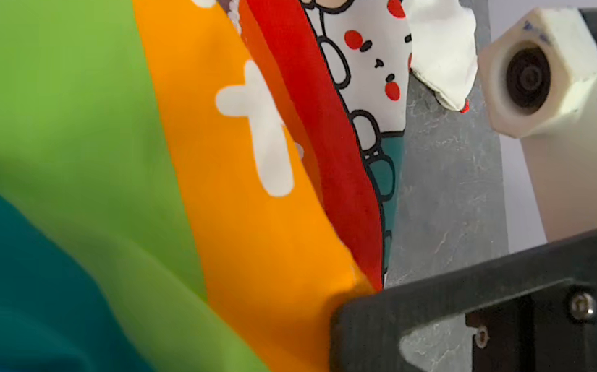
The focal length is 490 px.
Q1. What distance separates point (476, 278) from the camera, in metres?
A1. 0.108 m

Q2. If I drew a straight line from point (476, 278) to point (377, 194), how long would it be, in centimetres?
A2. 13.8 cm

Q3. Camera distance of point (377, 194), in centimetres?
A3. 24.5 cm

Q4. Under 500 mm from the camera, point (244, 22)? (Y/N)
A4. Y

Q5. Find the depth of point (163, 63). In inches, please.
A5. 4.6 in

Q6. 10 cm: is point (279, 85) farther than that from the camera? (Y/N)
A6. Y

